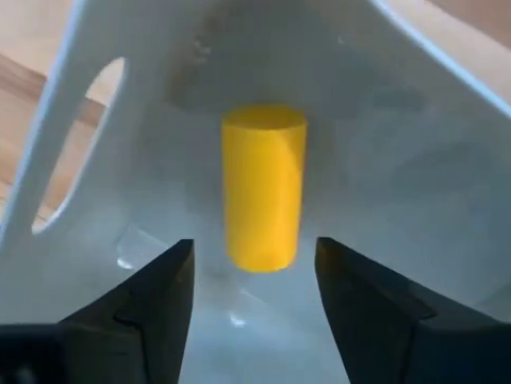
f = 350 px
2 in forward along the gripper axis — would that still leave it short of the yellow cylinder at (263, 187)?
no
